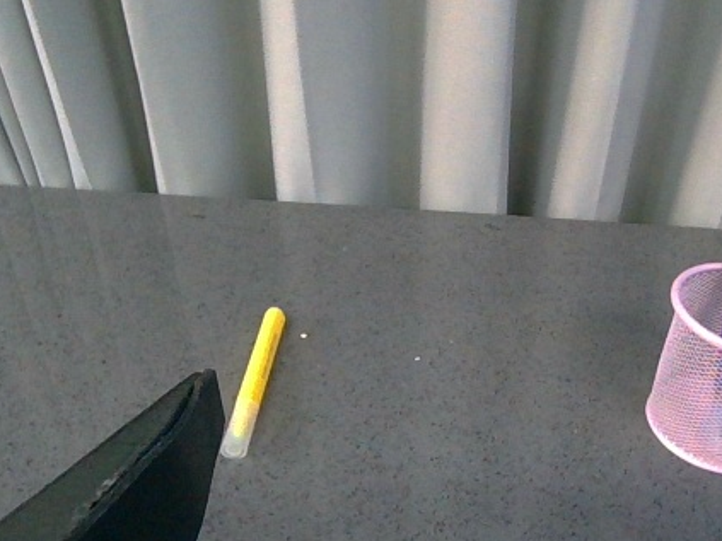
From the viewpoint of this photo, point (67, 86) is 64.3 centimeters away.
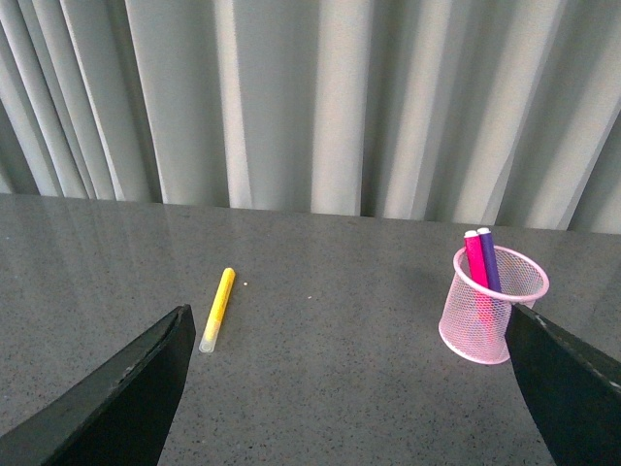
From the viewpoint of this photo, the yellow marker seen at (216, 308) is 44.8 centimeters away.
